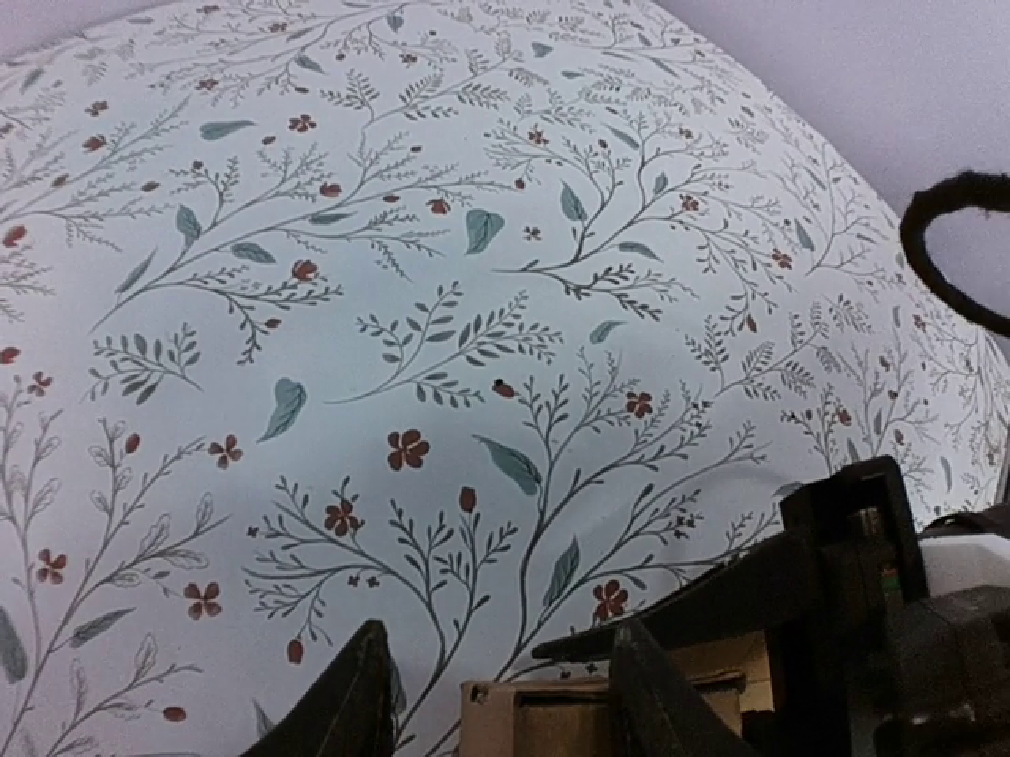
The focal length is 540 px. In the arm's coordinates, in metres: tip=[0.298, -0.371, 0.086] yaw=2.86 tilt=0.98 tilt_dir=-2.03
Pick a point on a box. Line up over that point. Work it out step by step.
Box: at (524, 718)
Going straight down, the gripper lands at: (434, 649)
Offset right in the picture ≈ 0.005 m
Offset up in the picture ≈ -0.015 m
Picture right, in the arm's axes = (cos(yaw), sin(yaw)) = (cos(2.86), sin(2.86)) = (-0.961, 0.278)
Picture up, in the arm's axes = (-sin(yaw), cos(yaw)) = (-0.278, -0.961)
Move = offset right × picture right + offset up × picture up = 0.005 × (-0.961, 0.278) + (-0.015) × (-0.278, -0.961) = (-0.001, 0.016) m
New position = tip + move = (0.298, -0.371) + (-0.001, 0.016) = (0.297, -0.355) m
Length of the move = √((-0.001)² + 0.016²) = 0.016 m
Lined up before the move (within 0.02 m)? 0.016 < 0.02, so yes
